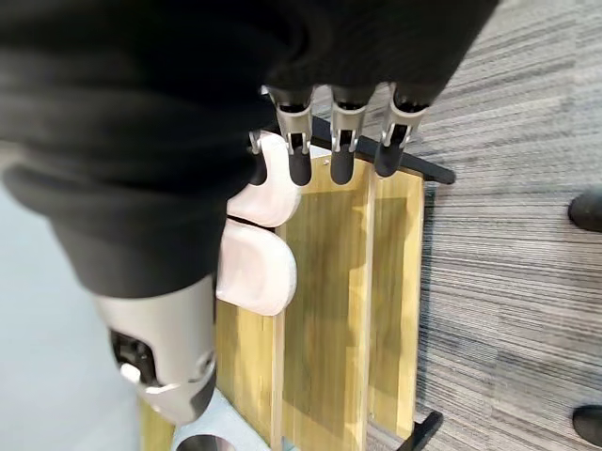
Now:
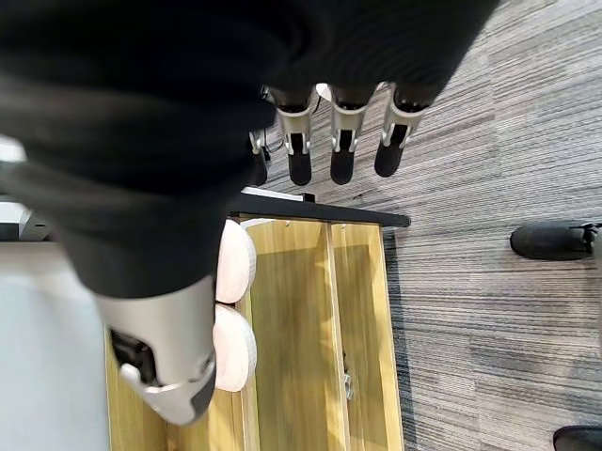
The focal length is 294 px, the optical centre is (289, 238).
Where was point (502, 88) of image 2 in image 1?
[589, 31]
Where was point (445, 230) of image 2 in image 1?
[494, 191]
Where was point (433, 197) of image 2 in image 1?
[486, 153]
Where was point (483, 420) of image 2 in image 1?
[500, 388]
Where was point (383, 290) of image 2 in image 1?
[416, 248]
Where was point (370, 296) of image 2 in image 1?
[400, 253]
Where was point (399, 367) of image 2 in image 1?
[419, 327]
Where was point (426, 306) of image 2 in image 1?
[458, 270]
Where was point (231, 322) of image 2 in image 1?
[272, 246]
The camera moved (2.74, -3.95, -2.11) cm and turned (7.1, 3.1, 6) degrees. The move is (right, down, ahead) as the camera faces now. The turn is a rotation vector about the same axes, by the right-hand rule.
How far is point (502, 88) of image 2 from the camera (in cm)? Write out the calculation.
Match in image 1: (589, 31)
Lens distortion: too large to triangulate
Estimated depth ≈ 53.3 cm
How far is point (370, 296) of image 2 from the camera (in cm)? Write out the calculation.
Match in image 1: (400, 253)
Lens distortion: small
With the camera's turn undone = (400, 253) rotated by (-7.1, -3.1, -6) degrees = (386, 278)
Parallax in y = 278 - 296 = -18 px
Pixels from centre = 278 - 238 = 40 px
Depth = (focal length · move down - pixels from centre · move ahead) / parallax = (294 · (-3.95) - 40 · (-2.11)) / (-18) = (-1161.3 - (-84.4)) / (-18) = -1076.9 / (-18) = 59.8 cm
